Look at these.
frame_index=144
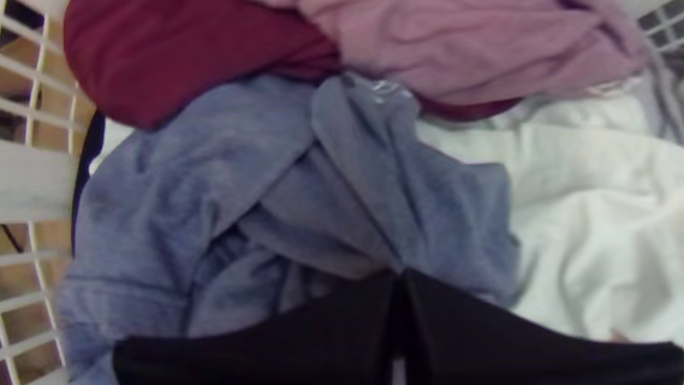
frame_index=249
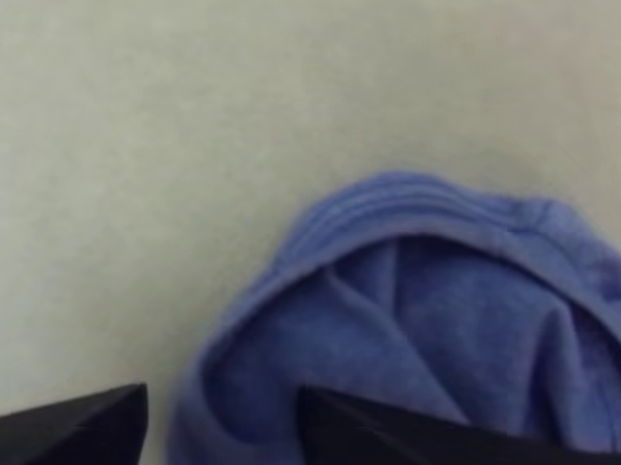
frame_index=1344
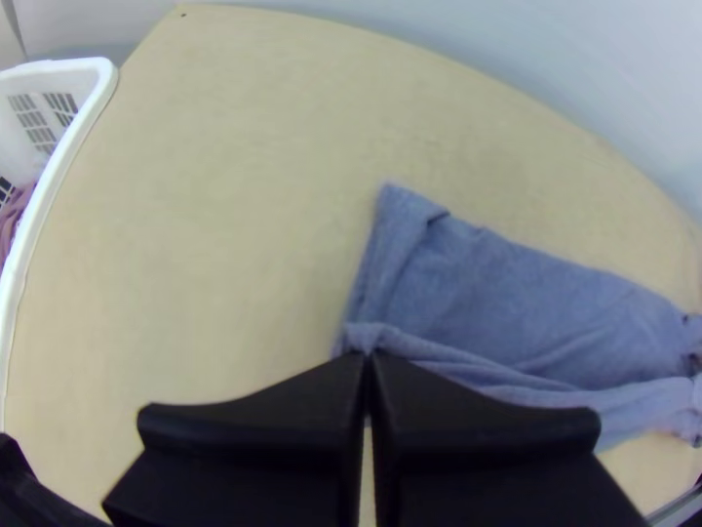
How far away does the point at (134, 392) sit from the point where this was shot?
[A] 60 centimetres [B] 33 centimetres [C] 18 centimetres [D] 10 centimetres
C

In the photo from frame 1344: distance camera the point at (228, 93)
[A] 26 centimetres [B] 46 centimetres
A

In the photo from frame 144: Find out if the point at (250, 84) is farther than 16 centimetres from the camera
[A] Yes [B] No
A

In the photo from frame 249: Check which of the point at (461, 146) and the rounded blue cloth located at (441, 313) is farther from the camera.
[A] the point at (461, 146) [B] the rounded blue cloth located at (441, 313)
A

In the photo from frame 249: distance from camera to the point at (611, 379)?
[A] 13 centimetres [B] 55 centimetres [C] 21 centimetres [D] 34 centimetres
A

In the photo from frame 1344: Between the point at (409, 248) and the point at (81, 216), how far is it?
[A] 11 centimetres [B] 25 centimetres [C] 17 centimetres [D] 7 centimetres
B

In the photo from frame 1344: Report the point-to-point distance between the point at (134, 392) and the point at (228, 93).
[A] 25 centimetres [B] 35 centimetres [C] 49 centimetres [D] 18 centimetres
A

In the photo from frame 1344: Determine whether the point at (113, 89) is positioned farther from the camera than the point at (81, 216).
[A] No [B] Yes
B

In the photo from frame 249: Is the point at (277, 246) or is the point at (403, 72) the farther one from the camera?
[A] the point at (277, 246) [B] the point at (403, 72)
B

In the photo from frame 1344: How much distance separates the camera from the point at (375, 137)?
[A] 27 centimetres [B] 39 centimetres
A

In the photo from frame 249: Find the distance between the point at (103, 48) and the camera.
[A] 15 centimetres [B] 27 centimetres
A

